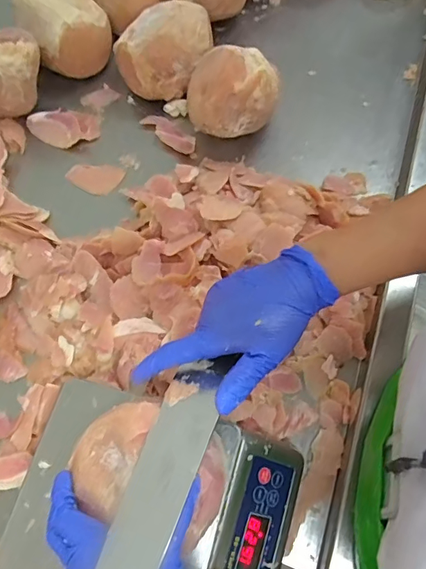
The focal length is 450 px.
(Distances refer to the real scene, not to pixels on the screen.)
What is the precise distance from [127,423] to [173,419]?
0.04 metres

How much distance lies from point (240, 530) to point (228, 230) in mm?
338

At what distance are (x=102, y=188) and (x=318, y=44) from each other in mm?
417

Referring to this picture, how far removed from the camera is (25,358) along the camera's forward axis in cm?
57.8

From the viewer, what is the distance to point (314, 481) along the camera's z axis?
48.6 centimetres

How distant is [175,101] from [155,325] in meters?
0.36

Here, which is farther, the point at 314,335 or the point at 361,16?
the point at 361,16

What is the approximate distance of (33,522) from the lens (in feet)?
1.31

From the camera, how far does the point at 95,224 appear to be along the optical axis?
664mm

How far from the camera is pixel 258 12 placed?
0.80 meters

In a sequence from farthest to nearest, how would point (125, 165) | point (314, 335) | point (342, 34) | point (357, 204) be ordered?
point (342, 34) → point (125, 165) → point (357, 204) → point (314, 335)

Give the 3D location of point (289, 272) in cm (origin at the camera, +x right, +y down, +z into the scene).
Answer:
(6.2, -0.9, 36.1)

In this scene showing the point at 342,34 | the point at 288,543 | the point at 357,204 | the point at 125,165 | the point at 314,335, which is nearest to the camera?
the point at 288,543

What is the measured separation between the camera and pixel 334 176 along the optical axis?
65.3 cm

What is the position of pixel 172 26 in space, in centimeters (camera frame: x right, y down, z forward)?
(-5.6, -35.7, 66.4)

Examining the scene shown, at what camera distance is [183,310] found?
20.49 inches

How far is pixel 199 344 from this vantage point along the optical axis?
1.154 feet

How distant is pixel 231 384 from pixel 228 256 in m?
0.24

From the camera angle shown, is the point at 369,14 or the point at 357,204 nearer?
the point at 357,204

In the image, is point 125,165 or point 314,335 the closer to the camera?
point 314,335

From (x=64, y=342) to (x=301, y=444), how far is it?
1.009 feet

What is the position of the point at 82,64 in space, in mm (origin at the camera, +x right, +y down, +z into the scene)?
(-197, -329, 720)

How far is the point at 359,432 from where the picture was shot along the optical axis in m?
0.48
